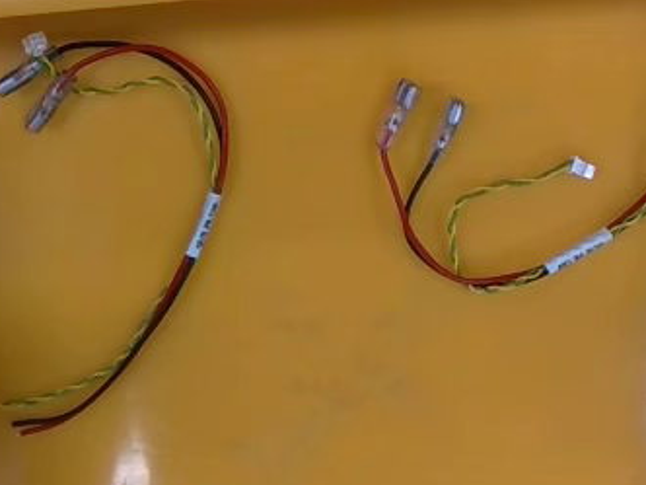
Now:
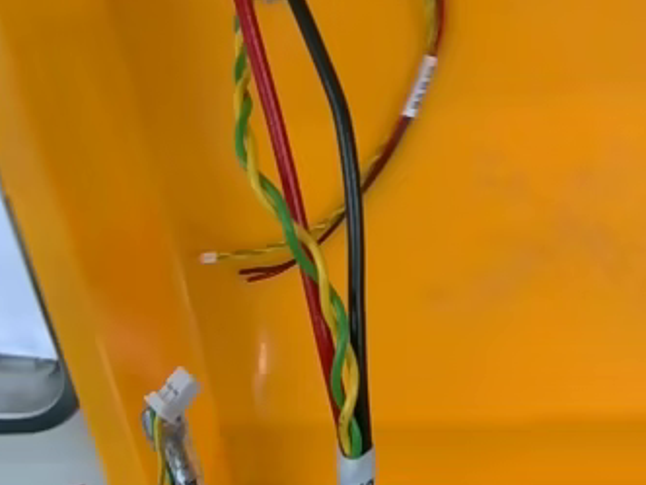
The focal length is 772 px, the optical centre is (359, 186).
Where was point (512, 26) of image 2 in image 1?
[301, 163]
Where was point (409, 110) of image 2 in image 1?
[193, 249]
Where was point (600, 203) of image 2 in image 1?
[404, 351]
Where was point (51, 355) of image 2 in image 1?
out of view
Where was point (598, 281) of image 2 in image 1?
[407, 434]
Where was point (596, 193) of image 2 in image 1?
[399, 341]
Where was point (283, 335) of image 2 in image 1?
out of view
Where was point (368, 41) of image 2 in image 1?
[147, 175]
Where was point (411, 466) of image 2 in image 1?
out of view
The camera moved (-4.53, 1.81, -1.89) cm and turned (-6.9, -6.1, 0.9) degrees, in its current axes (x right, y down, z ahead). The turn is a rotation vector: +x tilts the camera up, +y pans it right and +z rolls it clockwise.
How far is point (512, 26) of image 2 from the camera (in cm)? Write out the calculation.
Match in image 1: (301, 163)
Lens distortion: small
With the camera's turn undone = (301, 163) rotated by (6.9, 6.1, -0.9) degrees = (382, 70)
Parallax in x = 382 - 512 = -130 px
Pixels from centre = 382 - 359 = 23 px
Depth = (focal length * move right - pixels from centre * move ahead) / parallax = (772 * (-4.53) - 23 * (-1.89)) / (-130) = (-3497.16 - (-43.47)) / (-130) = -3453.69 / (-130) = 26.6 cm
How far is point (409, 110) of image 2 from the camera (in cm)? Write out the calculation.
Match in image 1: (193, 249)
Lens distortion: small
With the camera's turn undone = (193, 249) rotated by (6.9, 6.1, -0.9) degrees = (278, 157)
Parallax in x = 278 - 409 = -131 px
Pixels from centre = 278 - 359 = -81 px
Depth = (focal length * move right - pixels from centre * move ahead) / parallax = (772 * (-4.53) - (-81) * (-1.89)) / (-131) = (-3497.16 - 153.09) / (-131) = -3650.25 / (-131) = 27.9 cm
